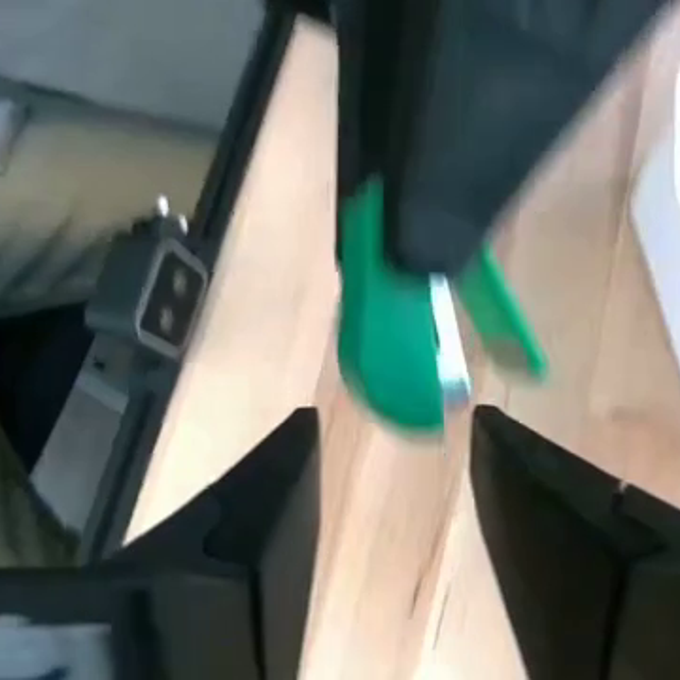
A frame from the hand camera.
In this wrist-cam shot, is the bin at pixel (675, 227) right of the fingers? yes
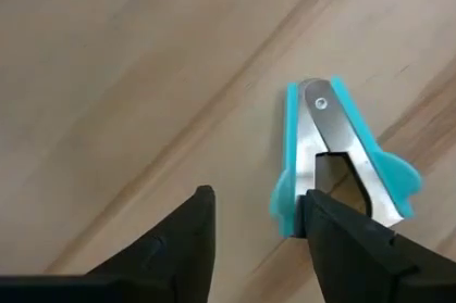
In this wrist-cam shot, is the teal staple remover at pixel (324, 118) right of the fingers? yes
